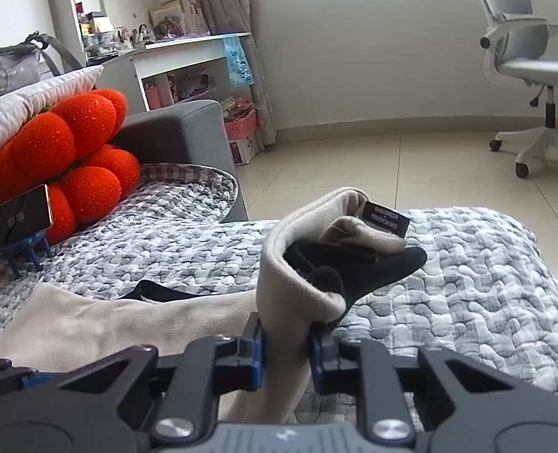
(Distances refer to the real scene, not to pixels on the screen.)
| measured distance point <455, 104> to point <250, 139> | 123.5 cm |
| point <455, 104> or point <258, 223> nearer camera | Point <258, 223> |
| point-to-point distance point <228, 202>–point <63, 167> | 34.7 cm |
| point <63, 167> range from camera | 62.1 cm |
